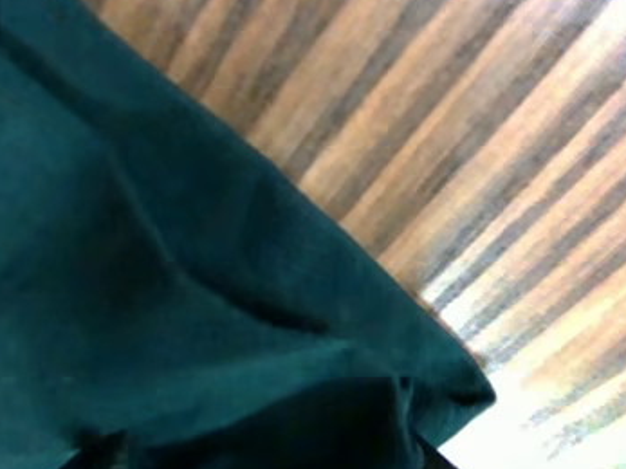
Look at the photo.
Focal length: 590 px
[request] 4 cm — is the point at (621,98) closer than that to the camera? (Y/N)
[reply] N
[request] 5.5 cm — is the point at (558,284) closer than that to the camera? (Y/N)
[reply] N
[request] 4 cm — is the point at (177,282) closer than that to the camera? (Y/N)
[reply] N
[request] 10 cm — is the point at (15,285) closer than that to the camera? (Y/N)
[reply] Y
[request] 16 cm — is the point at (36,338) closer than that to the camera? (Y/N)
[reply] Y
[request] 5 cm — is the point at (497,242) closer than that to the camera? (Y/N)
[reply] N
